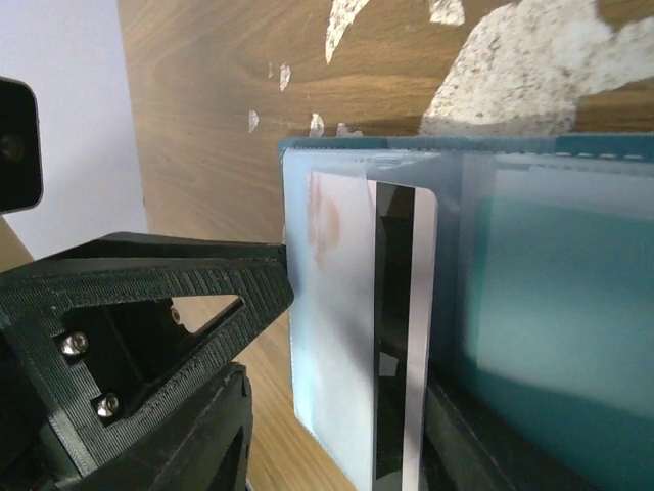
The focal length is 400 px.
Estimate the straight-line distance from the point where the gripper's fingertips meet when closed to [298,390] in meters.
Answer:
0.046

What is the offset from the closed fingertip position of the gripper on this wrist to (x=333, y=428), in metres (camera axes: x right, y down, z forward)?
(0.001, 0.021, 0.023)

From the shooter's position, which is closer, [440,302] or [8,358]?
[440,302]

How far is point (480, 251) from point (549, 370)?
21 mm

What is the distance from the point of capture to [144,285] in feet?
0.371

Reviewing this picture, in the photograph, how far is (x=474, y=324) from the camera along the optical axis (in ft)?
0.238

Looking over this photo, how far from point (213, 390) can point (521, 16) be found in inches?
3.47

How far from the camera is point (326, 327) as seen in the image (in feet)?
0.371

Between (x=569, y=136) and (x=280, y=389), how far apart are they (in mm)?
170

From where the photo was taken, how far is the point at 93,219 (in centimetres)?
49.6

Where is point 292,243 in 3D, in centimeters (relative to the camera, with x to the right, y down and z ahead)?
(-1.1, -0.1, 12.5)

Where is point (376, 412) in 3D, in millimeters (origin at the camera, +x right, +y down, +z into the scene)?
(12, 40, 97)

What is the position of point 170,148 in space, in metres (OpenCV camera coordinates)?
(-0.124, -0.077, 0.312)

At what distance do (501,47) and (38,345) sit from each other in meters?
0.130

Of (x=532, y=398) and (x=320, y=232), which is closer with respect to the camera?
(x=532, y=398)

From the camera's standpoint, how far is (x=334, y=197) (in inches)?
3.95

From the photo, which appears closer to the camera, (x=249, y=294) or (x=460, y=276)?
(x=460, y=276)

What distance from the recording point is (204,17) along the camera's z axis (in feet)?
0.651

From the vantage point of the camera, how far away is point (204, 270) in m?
0.116

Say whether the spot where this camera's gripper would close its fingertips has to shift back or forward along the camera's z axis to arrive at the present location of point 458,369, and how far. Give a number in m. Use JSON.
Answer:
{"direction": "back", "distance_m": 0.018}

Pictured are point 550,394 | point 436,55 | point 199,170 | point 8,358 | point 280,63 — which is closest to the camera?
point 550,394

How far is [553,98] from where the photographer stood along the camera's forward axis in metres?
0.066

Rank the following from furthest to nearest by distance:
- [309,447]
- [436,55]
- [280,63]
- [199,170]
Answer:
1. [199,170]
2. [309,447]
3. [280,63]
4. [436,55]

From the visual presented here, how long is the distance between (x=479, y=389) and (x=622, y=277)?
0.034 m

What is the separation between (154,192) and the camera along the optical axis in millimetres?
405

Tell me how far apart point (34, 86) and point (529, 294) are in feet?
1.766

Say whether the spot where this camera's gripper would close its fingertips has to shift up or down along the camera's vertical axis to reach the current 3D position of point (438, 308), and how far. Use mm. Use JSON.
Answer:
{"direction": "up", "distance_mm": 21}
